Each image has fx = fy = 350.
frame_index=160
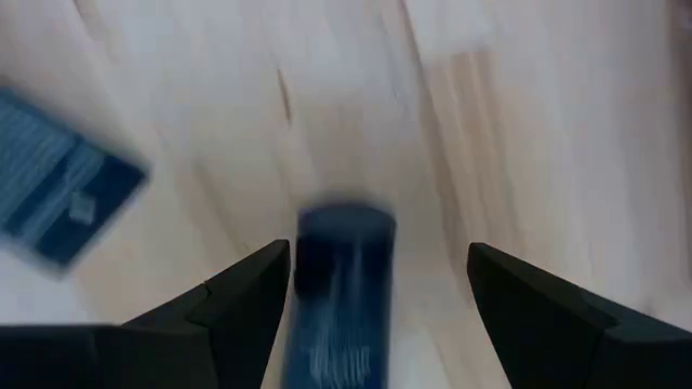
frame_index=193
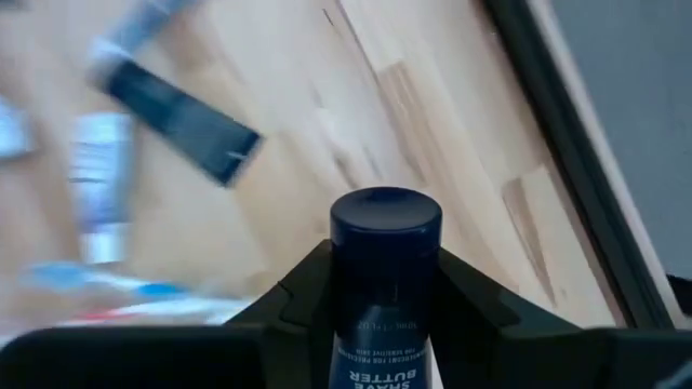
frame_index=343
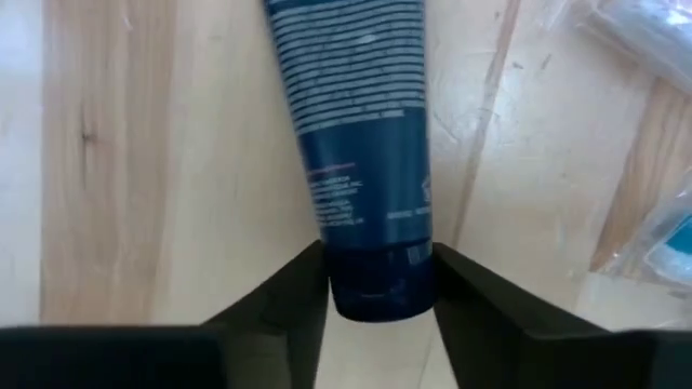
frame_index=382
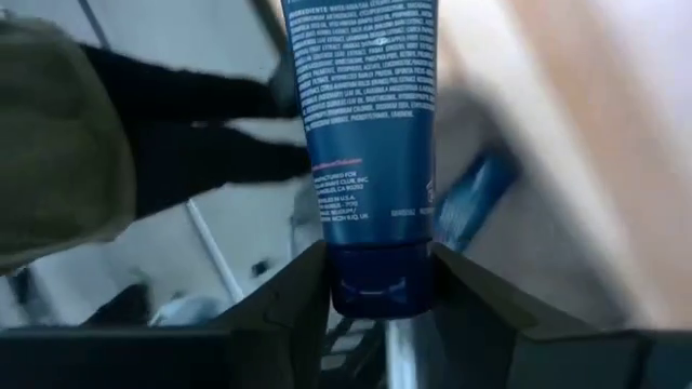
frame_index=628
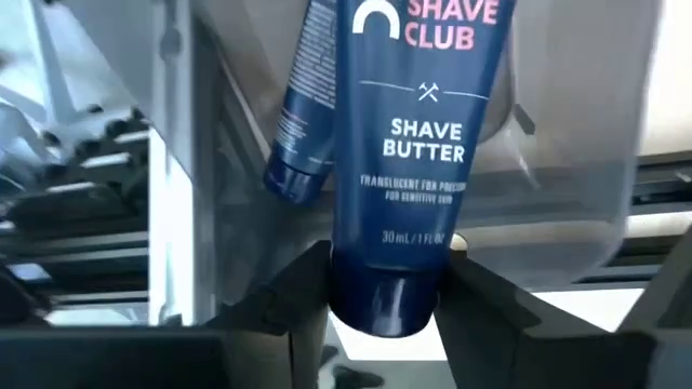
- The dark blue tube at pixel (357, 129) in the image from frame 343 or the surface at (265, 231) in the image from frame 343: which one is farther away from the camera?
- the surface at (265, 231) in the image from frame 343
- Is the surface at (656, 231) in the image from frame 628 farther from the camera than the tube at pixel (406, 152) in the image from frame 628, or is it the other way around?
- the surface at (656, 231) in the image from frame 628
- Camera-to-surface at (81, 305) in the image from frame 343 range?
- 11.6 cm
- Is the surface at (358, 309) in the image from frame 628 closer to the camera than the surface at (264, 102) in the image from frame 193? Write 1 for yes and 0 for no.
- 1
